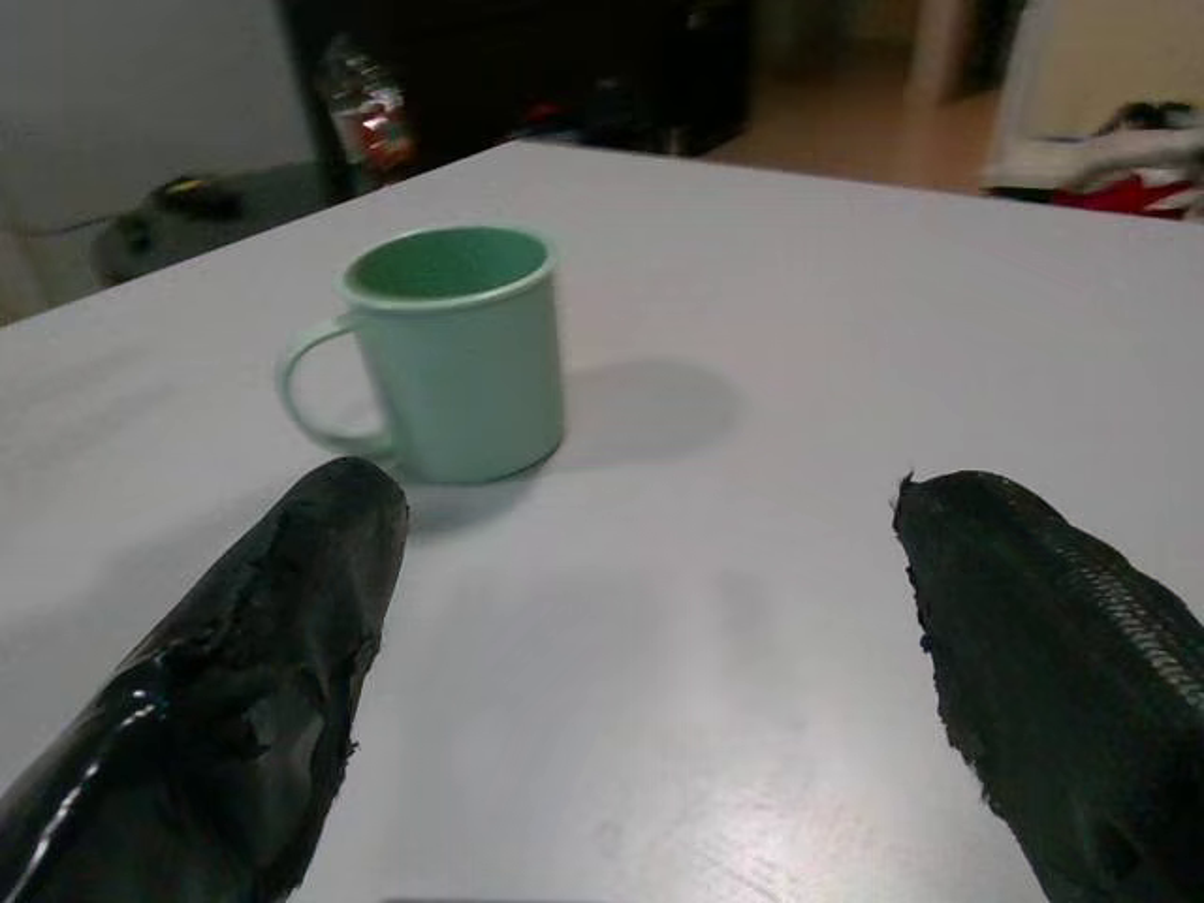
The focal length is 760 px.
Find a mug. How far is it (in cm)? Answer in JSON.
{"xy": [448, 318], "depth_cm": 26.2}
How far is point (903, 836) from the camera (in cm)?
18.8
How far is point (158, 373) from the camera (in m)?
0.411
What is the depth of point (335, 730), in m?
0.076
